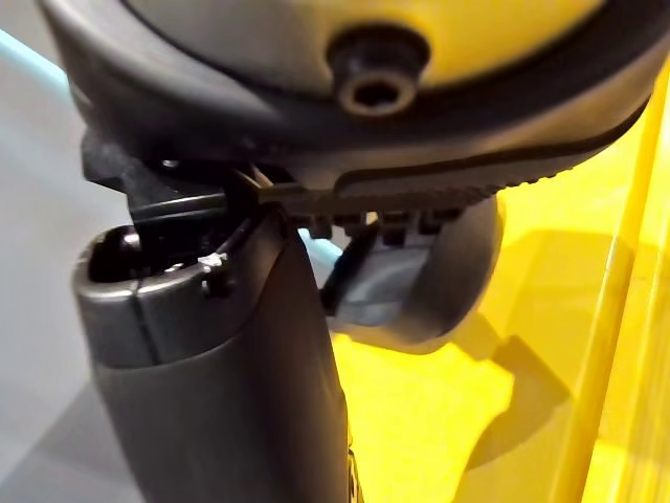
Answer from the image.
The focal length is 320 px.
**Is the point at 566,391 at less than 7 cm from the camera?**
No

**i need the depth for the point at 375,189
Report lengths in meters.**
Roughly 0.069 m.

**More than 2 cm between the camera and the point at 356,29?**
Yes

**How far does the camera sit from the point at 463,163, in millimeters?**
It's roughly 63 mm from the lens.

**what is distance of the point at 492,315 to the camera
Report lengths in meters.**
Approximately 0.134 m.

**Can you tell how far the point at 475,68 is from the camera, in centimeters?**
5.2 cm, roughly.

